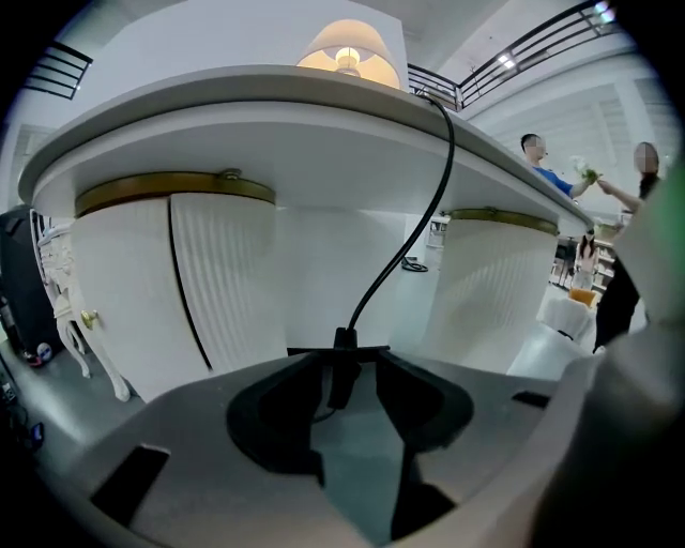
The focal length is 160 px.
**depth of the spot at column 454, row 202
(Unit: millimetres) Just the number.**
260

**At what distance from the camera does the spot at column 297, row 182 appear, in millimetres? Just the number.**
224

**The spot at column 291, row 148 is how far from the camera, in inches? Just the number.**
4.3

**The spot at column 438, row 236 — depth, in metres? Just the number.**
3.388

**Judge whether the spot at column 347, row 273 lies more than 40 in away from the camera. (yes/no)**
No.

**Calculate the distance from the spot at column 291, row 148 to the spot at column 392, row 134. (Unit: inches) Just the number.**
3.1

